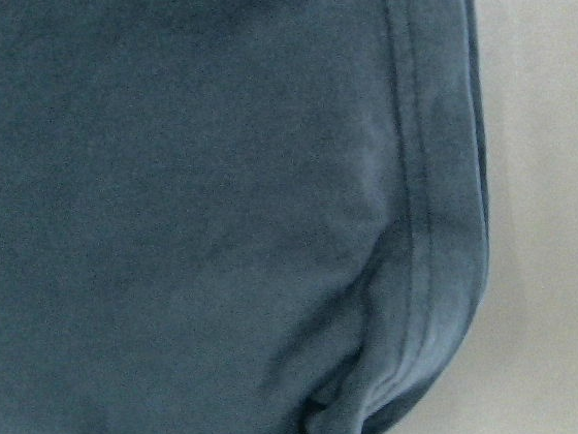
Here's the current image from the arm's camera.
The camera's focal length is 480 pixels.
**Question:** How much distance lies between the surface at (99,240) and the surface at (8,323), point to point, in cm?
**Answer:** Around 4 centimeters.

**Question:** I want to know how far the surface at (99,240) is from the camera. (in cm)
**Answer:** Around 15 centimeters.

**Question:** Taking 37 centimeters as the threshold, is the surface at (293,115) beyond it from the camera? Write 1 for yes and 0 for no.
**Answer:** 0

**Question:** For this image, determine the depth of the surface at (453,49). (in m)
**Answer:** Around 0.15 meters.

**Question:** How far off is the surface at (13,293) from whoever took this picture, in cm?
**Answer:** Around 15 centimeters.

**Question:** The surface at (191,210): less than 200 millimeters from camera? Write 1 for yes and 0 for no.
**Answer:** 1

